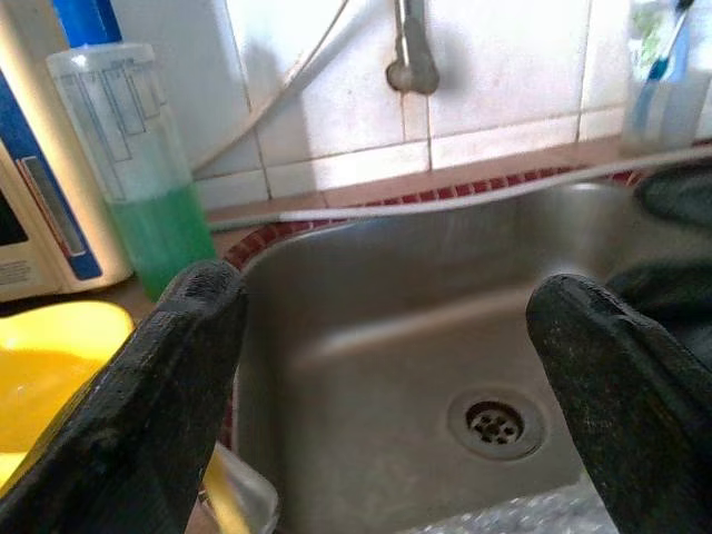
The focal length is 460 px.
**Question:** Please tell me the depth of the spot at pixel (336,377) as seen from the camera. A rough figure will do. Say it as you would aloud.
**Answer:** forty-six centimetres

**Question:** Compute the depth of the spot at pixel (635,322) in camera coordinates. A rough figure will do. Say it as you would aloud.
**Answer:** eight centimetres

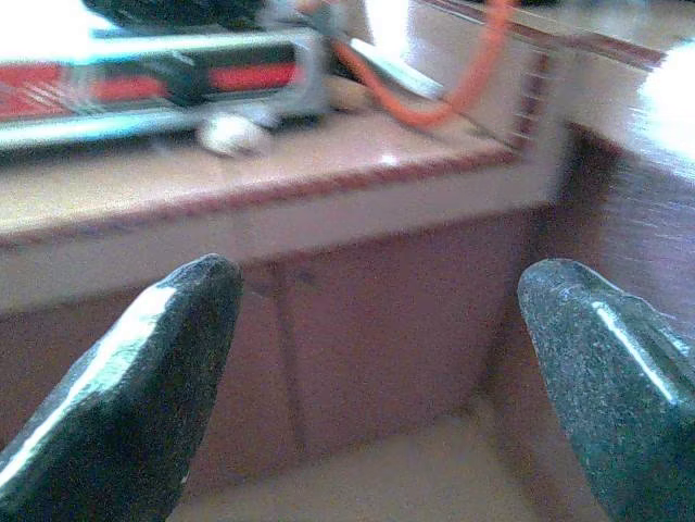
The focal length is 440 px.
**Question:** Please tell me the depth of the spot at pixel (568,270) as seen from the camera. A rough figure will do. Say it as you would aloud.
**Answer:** nine centimetres

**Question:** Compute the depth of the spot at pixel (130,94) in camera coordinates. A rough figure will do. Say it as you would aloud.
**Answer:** forty centimetres

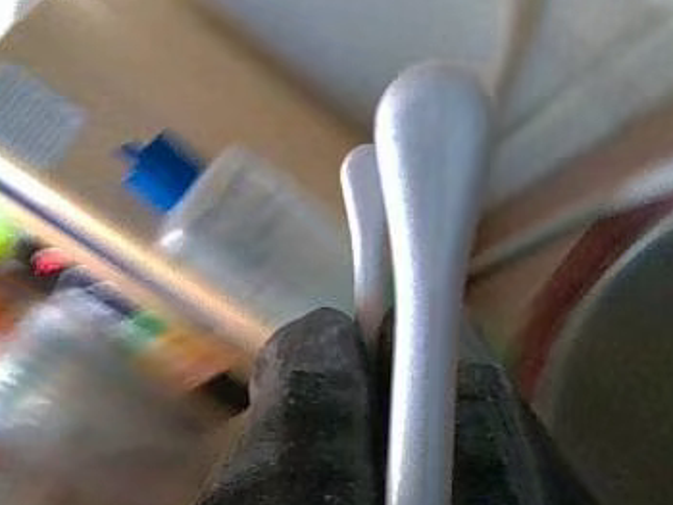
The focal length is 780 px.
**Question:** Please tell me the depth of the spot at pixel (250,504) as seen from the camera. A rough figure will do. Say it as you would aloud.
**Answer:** six centimetres

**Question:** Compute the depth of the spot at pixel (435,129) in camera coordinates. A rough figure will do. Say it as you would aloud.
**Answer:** eight centimetres

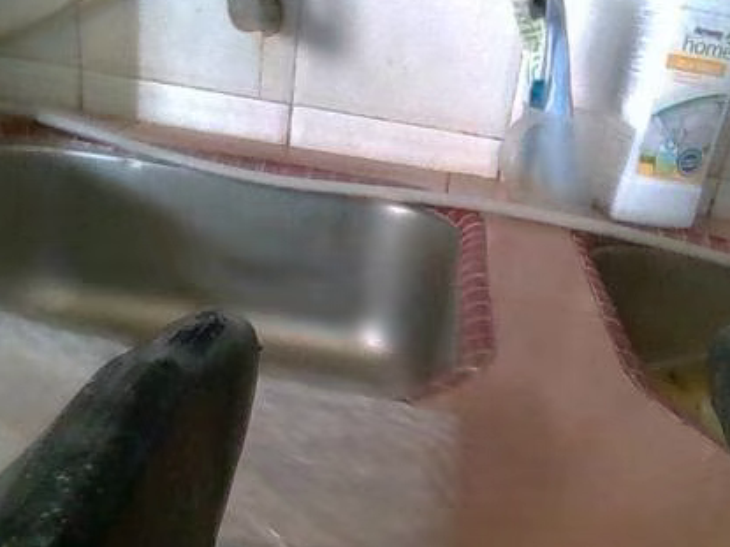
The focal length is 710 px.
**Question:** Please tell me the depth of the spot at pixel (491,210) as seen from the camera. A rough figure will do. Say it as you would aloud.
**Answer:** fifty-three centimetres

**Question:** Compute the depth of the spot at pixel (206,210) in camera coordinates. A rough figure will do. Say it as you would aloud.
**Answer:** fifty-nine centimetres

